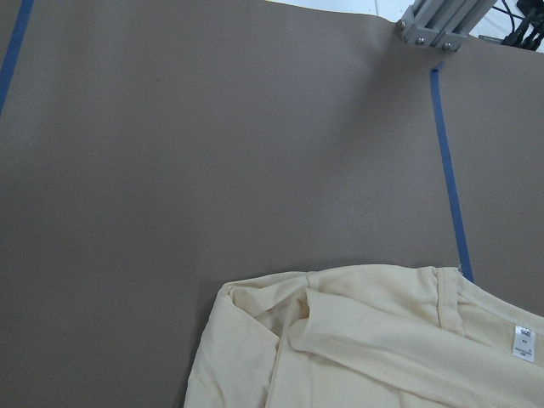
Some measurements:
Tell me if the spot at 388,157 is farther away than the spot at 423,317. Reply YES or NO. YES.
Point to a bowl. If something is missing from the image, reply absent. absent
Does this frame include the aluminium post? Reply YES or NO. YES.
